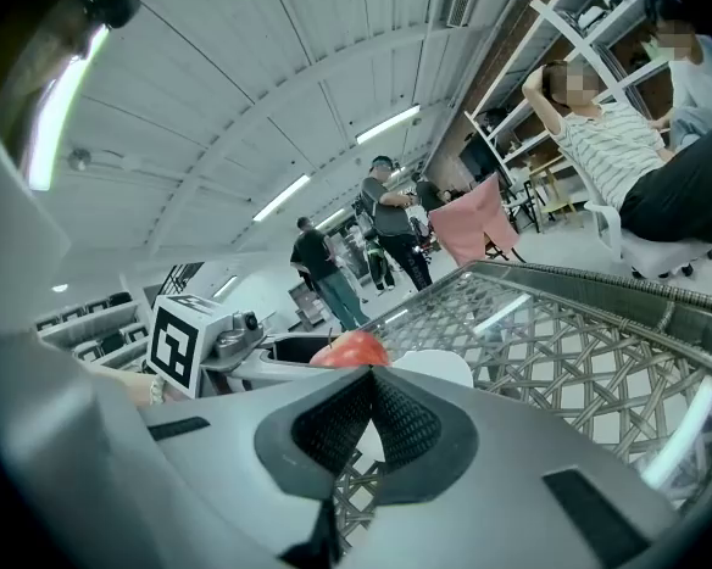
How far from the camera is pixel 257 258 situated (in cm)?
471.5

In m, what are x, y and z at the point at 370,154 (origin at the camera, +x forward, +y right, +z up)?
(3.648, 0.281, 2.990)

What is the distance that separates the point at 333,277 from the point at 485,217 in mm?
1799

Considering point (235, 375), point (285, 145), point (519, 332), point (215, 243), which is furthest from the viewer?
point (215, 243)

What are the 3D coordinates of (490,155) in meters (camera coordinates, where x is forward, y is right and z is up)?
(2.405, 2.434, 2.362)

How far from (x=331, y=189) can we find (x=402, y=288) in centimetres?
303.2

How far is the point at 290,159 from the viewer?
2606mm

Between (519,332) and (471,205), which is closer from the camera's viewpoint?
(519,332)

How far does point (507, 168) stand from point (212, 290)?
7.076 meters

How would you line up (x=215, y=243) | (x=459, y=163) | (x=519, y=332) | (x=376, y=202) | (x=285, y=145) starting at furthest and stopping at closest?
(x=459, y=163) → (x=215, y=243) → (x=285, y=145) → (x=376, y=202) → (x=519, y=332)

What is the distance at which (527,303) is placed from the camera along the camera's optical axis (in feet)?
0.659

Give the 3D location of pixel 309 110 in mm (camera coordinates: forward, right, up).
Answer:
(1843, -672, 2296)

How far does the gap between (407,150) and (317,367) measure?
19.017ft

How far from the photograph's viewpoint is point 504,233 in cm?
115.8

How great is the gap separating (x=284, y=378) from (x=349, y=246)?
5047 mm

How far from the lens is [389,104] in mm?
2328

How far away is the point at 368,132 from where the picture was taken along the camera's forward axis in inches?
93.60

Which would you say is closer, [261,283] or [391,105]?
[391,105]

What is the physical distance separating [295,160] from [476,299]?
3468mm

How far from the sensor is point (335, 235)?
198.86 inches

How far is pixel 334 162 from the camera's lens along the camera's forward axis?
3270mm

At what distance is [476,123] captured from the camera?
6.339ft

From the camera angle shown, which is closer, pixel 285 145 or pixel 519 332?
pixel 519 332
